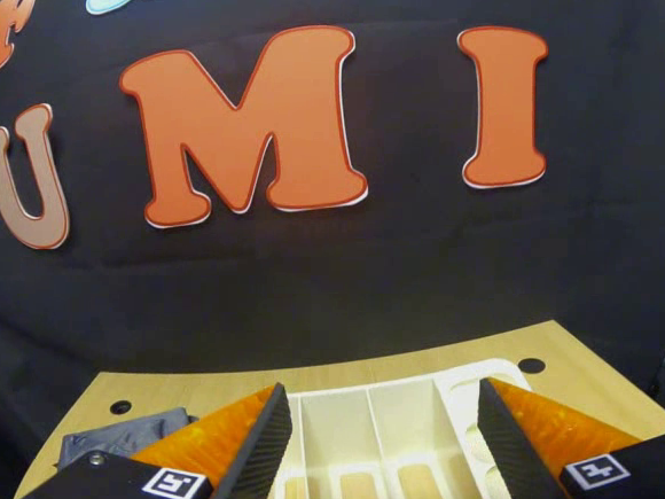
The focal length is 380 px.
Tell me which of point (386, 8) and point (561, 283) is more distant from the lens. Reply in plain English.
Between point (386, 8) and point (561, 283), the more distant from the lens is point (561, 283).

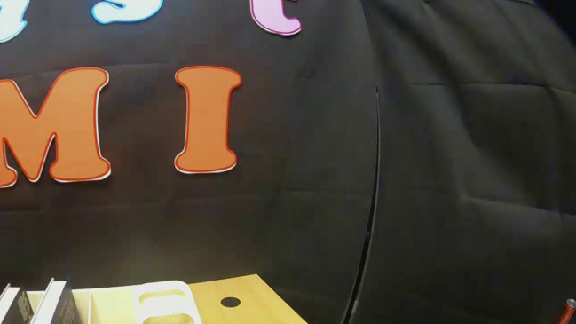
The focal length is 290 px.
Tell me which of point (352, 51) and point (59, 292) is more distant from the lens. Reply in plain English.
Between point (352, 51) and point (59, 292), the more distant from the lens is point (352, 51).

